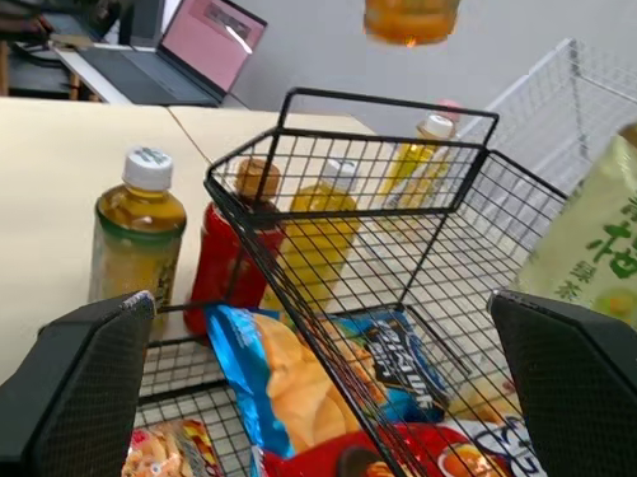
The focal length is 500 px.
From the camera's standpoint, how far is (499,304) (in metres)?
0.105

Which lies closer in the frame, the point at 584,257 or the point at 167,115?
the point at 584,257

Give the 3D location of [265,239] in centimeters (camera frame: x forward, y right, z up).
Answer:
(34.4, -3.7, -0.1)

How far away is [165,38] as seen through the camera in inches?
51.74

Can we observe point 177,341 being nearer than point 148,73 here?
Yes

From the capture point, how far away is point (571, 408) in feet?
0.252

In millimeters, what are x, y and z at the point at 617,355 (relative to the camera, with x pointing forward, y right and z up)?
(71, 42, -17)

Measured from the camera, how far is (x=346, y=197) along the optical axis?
0.388m

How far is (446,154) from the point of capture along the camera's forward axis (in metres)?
0.528

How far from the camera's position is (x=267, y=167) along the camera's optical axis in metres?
0.272

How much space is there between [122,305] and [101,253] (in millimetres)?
258

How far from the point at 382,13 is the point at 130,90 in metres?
0.896

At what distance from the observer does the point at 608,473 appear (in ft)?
0.227

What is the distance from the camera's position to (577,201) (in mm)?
231

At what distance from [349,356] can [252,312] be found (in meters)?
0.068

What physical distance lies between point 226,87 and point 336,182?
0.904 m

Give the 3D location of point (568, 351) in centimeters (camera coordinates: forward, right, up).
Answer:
(7.8, 3.9, -1.8)

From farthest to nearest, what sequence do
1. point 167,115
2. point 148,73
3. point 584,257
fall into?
point 148,73 > point 167,115 > point 584,257

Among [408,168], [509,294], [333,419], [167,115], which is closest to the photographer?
[509,294]

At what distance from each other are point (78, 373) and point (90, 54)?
1311mm

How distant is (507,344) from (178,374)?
0.973ft

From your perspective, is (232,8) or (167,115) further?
(232,8)

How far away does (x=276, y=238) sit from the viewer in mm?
353
